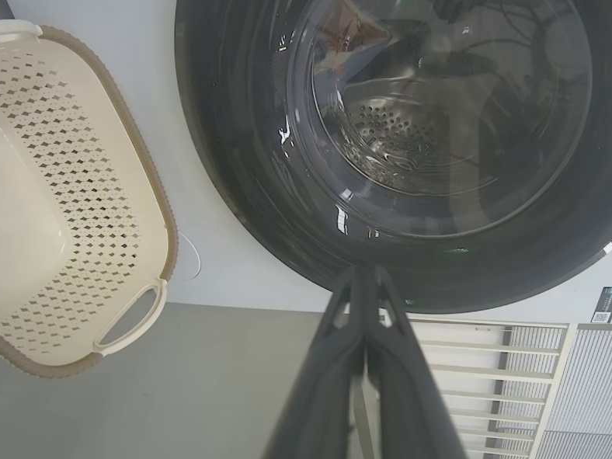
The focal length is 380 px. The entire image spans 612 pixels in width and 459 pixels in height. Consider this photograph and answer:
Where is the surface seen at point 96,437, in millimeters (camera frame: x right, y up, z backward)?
(-260, -262, -540)

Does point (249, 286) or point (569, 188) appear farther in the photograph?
point (249, 286)

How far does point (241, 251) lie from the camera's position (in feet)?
1.655

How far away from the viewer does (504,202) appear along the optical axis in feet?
1.187

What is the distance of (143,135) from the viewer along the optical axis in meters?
0.440

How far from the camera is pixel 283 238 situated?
40.8cm

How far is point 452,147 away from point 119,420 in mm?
562

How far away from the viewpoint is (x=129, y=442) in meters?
0.593

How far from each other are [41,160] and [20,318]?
6.47 inches

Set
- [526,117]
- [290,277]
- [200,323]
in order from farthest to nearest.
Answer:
[200,323], [290,277], [526,117]

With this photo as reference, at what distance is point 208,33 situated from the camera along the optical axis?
32.1 cm

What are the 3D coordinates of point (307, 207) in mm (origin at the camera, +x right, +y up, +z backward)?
(3, 22, -400)

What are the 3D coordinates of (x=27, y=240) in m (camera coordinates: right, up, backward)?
(-0.294, -0.011, -0.460)

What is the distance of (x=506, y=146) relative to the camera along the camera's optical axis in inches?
13.41

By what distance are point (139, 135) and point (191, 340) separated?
16.51 inches

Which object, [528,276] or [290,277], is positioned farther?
[290,277]

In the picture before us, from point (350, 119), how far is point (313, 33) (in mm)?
88

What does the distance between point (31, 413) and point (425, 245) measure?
0.458 m

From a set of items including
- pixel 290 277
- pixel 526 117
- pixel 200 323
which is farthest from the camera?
pixel 200 323

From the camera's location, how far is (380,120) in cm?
37.6

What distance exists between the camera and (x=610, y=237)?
0.315 meters

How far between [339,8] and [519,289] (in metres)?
0.329
